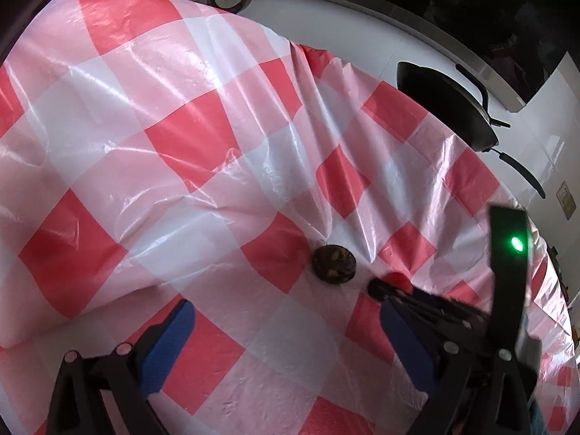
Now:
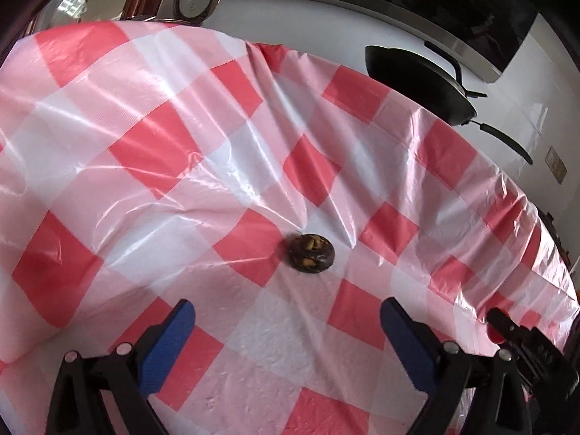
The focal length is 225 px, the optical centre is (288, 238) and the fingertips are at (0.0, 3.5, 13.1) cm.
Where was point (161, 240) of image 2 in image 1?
[190, 236]
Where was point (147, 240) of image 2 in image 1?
[175, 234]
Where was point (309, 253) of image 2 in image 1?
[334, 263]
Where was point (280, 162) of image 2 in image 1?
[314, 169]
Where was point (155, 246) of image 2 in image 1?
[182, 241]
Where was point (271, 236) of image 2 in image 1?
[297, 242]
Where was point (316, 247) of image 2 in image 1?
[340, 259]
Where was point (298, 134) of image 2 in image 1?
[334, 143]
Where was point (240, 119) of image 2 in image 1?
[282, 120]
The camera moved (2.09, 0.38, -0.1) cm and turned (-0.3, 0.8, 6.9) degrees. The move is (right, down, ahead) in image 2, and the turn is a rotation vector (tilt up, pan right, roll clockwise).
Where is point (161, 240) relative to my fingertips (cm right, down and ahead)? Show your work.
Same point in image 1: (190, 236)
Lens distortion: too large to triangulate
Estimated depth: about 12.9 cm
Right of the camera: about -8.2 cm
Down from the camera: about 0.2 cm
Offset = (right, down, depth) - fingertips = (-8.2, 0.2, 12.9) - (0.0, 3.5, 13.1) = (-8.2, -3.3, -0.2) cm
Would closing now pinch that exact spot? no
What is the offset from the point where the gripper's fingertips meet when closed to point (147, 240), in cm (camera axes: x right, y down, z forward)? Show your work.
Same point in image 1: (175, 234)
Lens distortion: too large to triangulate
Estimated depth: about 12.0 cm
Right of the camera: about -8.8 cm
Down from the camera: about 0.1 cm
Offset = (right, down, depth) - fingertips = (-8.8, 0.1, 12.0) - (0.0, 3.5, 13.1) = (-8.8, -3.4, -1.1) cm
Would closing now pinch that exact spot? no
